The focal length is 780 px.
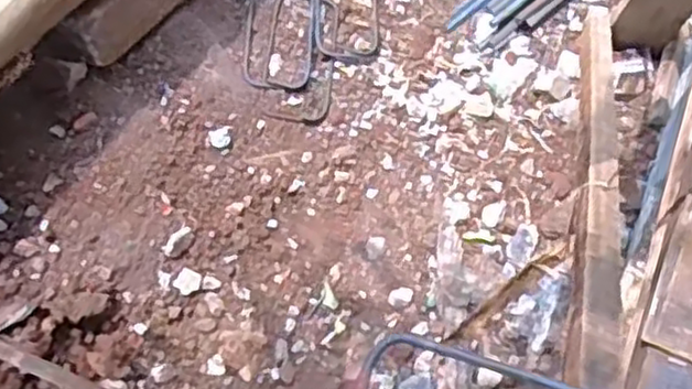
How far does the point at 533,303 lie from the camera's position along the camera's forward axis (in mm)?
1268

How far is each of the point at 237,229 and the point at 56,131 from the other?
1.010 feet

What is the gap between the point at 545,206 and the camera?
4.333 feet

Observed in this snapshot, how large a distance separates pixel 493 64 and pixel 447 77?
0.09 meters

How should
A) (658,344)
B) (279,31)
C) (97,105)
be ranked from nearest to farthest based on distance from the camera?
(658,344) < (97,105) < (279,31)

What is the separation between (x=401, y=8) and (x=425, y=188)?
34.2 centimetres

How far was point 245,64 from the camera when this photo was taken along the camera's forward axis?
1.34 meters

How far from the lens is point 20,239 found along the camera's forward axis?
1172 mm

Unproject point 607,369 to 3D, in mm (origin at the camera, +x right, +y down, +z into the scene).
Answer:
(204, 136, 600)

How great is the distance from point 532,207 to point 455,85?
26.0cm

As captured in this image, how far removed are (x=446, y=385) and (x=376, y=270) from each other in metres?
0.21

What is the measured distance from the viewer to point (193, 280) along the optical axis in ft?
4.09

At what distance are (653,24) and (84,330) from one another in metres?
1.03

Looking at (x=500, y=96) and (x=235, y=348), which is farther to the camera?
(x=500, y=96)

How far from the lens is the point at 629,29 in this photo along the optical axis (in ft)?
4.29

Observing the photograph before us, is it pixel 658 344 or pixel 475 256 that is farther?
pixel 475 256

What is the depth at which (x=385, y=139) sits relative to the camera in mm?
1350

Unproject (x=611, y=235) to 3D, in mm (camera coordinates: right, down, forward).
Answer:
(268, 41, 770)

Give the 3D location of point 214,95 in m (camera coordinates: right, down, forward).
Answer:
(-0.215, -0.165, 1.300)

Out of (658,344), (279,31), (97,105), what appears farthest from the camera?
(279,31)

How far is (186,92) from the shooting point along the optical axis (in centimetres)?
128.2

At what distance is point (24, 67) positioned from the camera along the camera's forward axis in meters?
1.18
